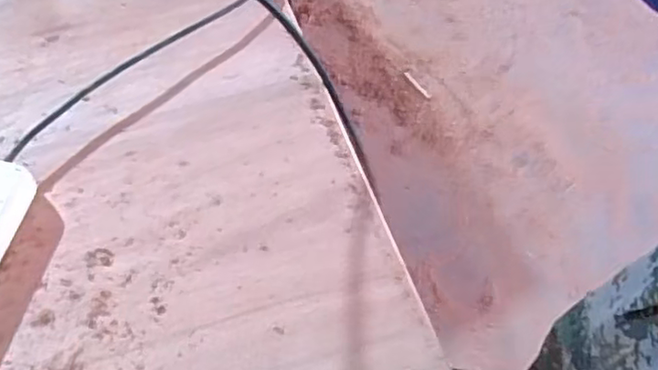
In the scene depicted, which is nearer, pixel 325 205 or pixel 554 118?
pixel 325 205

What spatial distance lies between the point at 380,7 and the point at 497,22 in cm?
35.7

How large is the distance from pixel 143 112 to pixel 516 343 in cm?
109.0

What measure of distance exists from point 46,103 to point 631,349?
560 millimetres

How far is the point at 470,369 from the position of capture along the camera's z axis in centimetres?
137.0

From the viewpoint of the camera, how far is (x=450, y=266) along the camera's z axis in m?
1.488

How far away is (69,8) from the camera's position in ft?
1.971

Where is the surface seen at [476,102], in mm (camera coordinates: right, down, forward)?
(401, -227, 1700)

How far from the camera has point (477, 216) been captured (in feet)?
5.092

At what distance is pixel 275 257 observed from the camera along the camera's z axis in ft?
1.564

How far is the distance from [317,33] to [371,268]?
1.512 m

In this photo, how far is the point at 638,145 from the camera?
158.0 cm

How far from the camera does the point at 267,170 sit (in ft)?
1.697

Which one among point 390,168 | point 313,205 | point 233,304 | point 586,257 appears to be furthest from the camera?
point 390,168

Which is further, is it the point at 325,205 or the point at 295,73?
the point at 295,73

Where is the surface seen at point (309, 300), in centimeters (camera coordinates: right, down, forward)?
(-1.4, 8.1, 46.1)

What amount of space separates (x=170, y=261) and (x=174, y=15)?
0.859 ft

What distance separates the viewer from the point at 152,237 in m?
0.479

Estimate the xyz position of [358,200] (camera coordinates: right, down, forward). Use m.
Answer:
(0.024, 0.011, 0.508)

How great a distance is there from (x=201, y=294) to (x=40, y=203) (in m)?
0.149

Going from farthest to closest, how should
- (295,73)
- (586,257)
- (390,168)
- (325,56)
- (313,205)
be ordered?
(325,56) > (390,168) > (586,257) > (295,73) > (313,205)

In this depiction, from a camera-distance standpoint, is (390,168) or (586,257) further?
(390,168)

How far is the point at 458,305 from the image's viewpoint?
143.6cm
